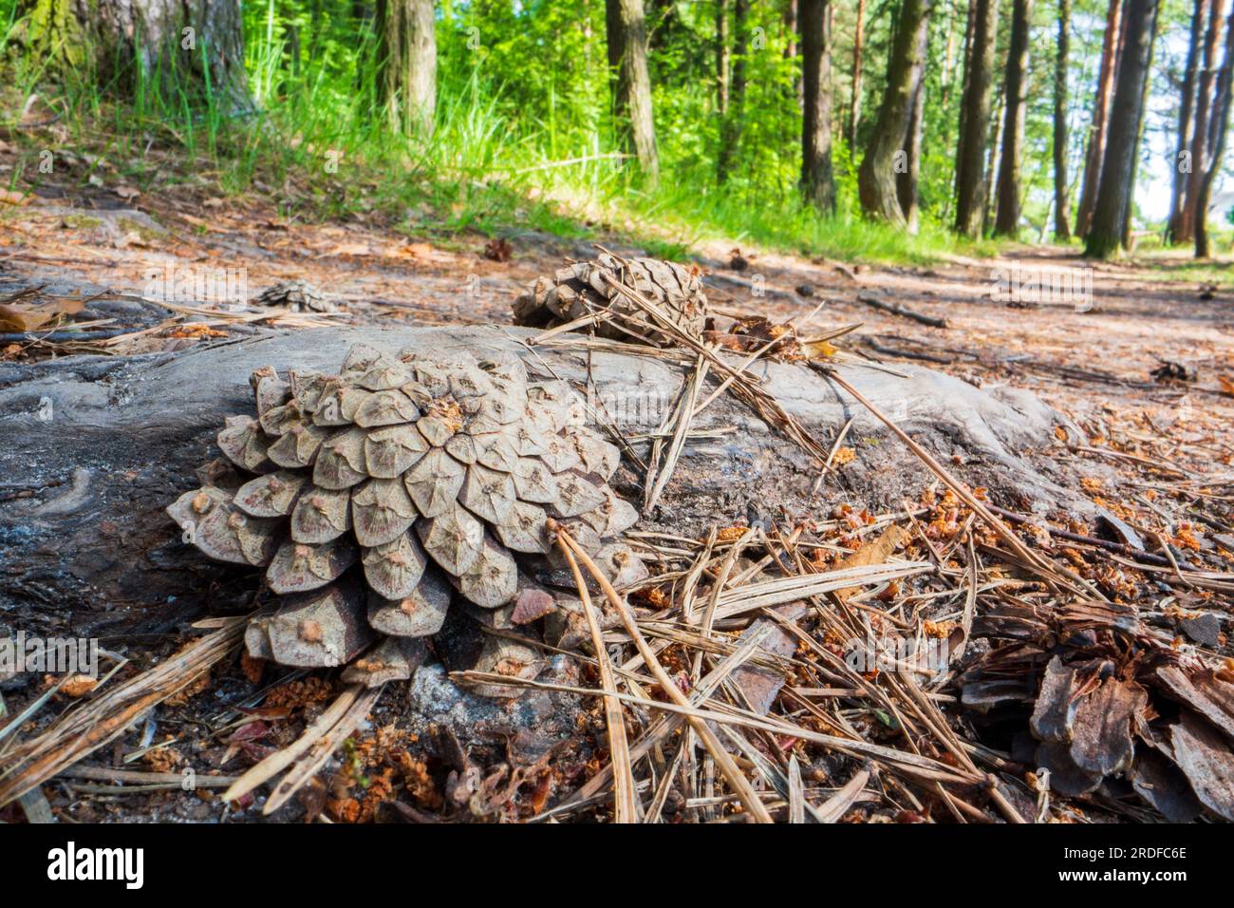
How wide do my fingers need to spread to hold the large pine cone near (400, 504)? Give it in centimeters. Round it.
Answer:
Around 5 cm across.
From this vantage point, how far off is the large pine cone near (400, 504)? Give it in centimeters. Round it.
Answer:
Depth: 10 cm.
